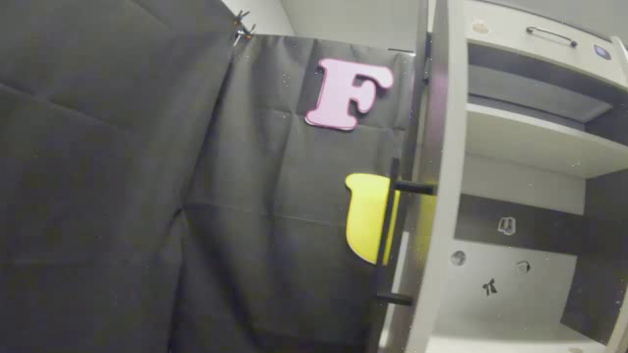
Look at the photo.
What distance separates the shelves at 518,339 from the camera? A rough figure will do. 19 in
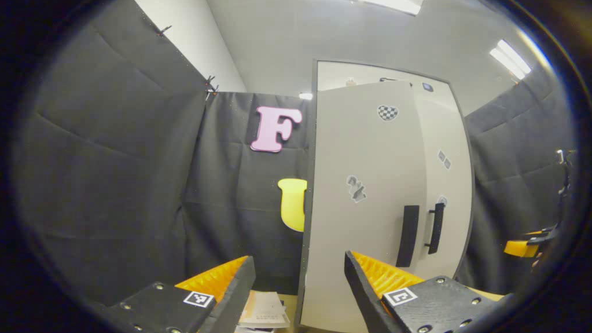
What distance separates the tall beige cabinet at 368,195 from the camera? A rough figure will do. 18 in
